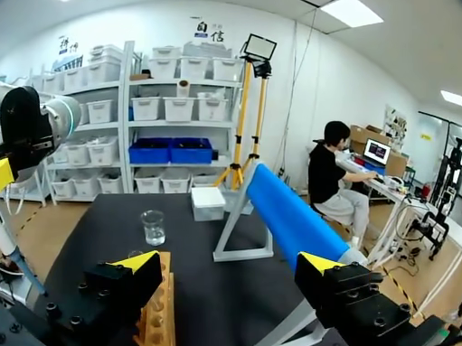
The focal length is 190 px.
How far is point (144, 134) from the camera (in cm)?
217.6
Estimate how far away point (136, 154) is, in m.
1.69
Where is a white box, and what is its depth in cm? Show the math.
Pixel: (208, 202)
Edge pixels: (192, 203), (225, 203)
Span in the image = 225 − 192 = 33 px
Real span ≈ 11.0 cm
Depth = focal length × real span ÷ span in the image = 190 × 11.0 ÷ 33 = 63.3 cm
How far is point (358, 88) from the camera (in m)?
2.46
